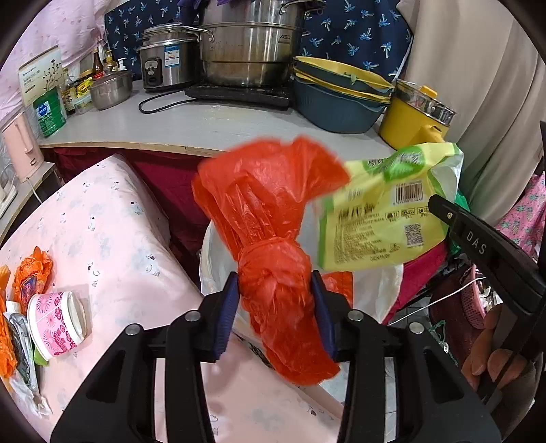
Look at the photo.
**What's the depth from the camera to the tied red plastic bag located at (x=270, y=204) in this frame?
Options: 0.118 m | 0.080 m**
0.118 m

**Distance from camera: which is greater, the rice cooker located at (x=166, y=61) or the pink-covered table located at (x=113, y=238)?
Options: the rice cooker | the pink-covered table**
the rice cooker

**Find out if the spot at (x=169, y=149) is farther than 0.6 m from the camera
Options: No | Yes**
No

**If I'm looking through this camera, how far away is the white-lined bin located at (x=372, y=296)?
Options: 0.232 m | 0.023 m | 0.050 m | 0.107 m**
0.232 m

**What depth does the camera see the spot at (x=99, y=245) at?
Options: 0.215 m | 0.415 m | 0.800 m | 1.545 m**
0.215 m

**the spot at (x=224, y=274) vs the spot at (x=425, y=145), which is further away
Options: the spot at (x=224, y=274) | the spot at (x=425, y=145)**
the spot at (x=224, y=274)

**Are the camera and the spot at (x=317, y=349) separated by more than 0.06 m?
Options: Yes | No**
Yes

